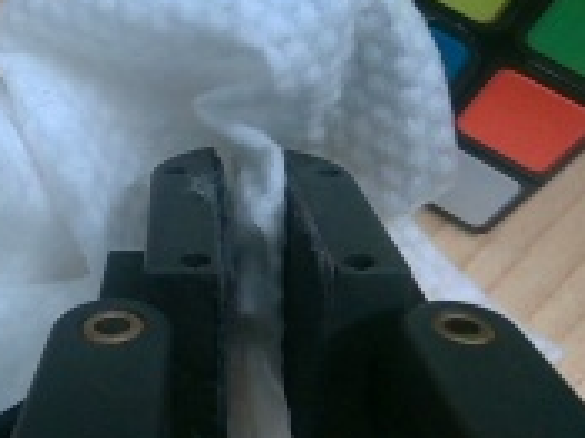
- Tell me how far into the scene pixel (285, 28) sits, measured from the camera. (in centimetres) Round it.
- Approx. 8 centimetres.
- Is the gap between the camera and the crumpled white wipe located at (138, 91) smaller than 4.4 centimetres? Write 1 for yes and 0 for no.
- 0
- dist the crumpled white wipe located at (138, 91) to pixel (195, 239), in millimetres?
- Approx. 26 millimetres.
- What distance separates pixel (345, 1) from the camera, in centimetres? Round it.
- Approx. 8 centimetres.
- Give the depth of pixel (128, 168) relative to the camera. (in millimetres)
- Approx. 92 millimetres.
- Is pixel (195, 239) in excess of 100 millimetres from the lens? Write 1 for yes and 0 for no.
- 0
